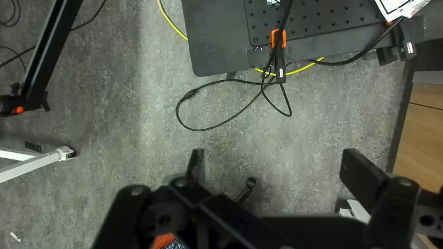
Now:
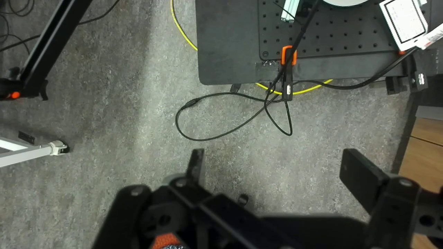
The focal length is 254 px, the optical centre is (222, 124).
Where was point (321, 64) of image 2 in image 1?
[311, 44]
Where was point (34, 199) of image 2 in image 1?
[49, 204]
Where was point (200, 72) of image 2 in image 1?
[194, 65]
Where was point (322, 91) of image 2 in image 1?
[318, 67]
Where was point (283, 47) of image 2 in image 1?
[272, 31]
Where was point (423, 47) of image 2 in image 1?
[409, 16]
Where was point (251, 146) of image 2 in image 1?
[253, 130]
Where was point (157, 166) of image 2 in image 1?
[164, 159]
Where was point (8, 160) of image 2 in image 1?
[19, 170]
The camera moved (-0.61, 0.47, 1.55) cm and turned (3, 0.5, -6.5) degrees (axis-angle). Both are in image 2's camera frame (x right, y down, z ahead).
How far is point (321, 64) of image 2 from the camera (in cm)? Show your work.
Match in image 1: (311, 44)
Lens distortion: small
With the camera's turn undone = (311, 44) rotated by (-3, -0.5, 6.5) degrees = (315, 69)
Shift in x = 315 − 321 = -6 px, too small to triangulate
Depth by eye ≈ 51.6 cm
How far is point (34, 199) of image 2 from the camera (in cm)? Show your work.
Match in image 1: (49, 204)
Lens distortion: small
With the camera's turn undone = (49, 204) rotated by (-3, -0.5, 6.5) degrees = (34, 199)
Shift in x = 34 − 34 = 0 px, too small to triangulate
Depth by eye ≈ 187.9 cm
